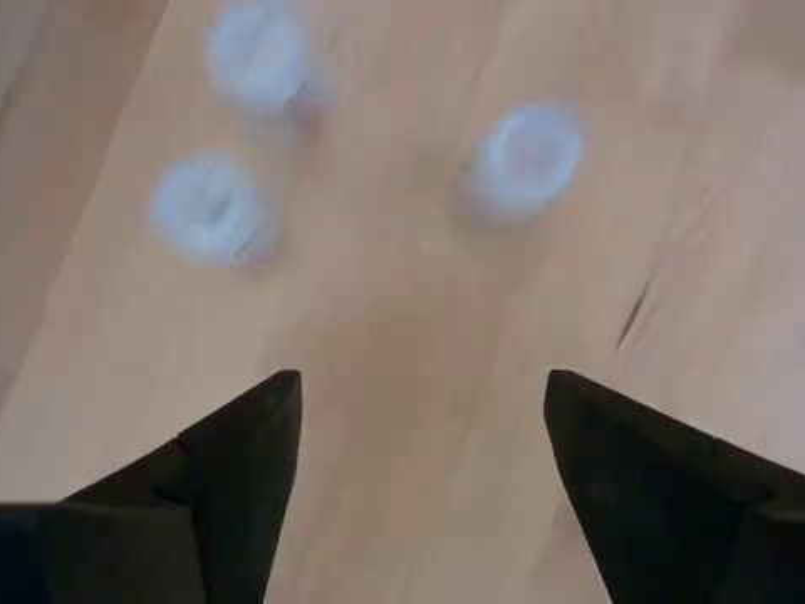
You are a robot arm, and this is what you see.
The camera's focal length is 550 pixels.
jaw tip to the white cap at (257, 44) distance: 133 mm
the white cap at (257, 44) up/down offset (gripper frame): up 76 mm
